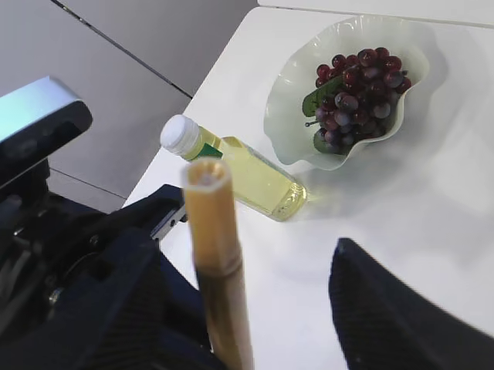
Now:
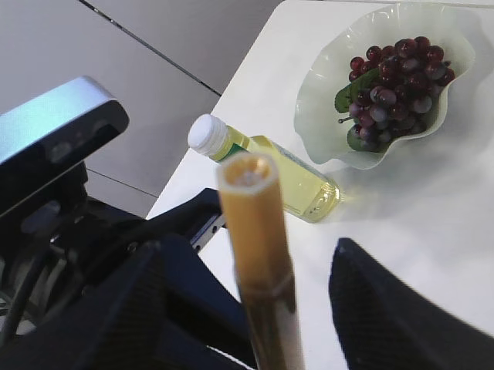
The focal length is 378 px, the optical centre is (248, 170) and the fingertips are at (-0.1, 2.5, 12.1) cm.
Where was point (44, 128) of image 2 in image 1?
[13, 126]
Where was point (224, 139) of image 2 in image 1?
[196, 139]
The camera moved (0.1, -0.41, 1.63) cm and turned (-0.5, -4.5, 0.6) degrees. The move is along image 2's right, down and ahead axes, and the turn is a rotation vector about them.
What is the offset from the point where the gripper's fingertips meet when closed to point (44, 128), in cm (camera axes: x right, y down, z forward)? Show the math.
Same point in image 1: (13, 126)
Lens distortion: small
Without the rotation = (13, 126) rotated by (0.5, 4.5, -0.6) degrees = (52, 127)
Disparity in x = 52 - 44 = 8 px, too small to triangulate
Depth ~ 16.4 cm
Right of the camera = (x - centre x) * depth / focal length = (44 - 248) * 16.4 / 378 = -8.9 cm
Down from the camera = (y - centre y) * depth / focal length = (128 - 170) * 16.4 / 378 = -1.8 cm
From the fingertips = (right, down, depth) - fingertips = (-8.9, -1.8, 16.4) - (-0.1, 2.5, 12.1) = (-8.8, -4.3, 4.3) cm
Between the fingers? no
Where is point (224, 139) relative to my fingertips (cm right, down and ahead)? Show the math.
Same point in image 1: (196, 139)
Lens distortion: small
Without the rotation = (196, 139) rotated by (0.5, 4.5, -0.6) degrees = (226, 136)
Disparity in y = 136 - 139 = -3 px, too small to triangulate
Depth ~ 37.9 cm
Right of the camera = (x - centre x) * depth / focal length = (224 - 248) * 37.9 / 378 = -2.4 cm
Down from the camera = (y - centre y) * depth / focal length = (139 - 170) * 37.9 / 378 = -3.1 cm
From the fingertips = (right, down, depth) - fingertips = (-2.4, -3.1, 37.9) - (-0.1, 2.5, 12.1) = (-2.3, -5.6, 25.8) cm
Between the fingers? no
